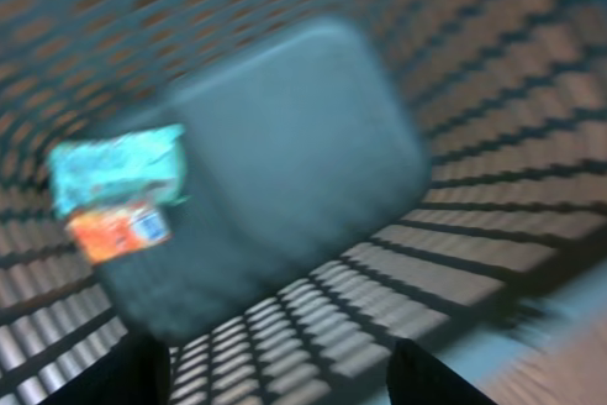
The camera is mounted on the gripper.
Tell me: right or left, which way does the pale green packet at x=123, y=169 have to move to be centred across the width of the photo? right
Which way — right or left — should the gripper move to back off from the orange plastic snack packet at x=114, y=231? right
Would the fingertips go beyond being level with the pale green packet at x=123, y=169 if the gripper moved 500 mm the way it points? yes
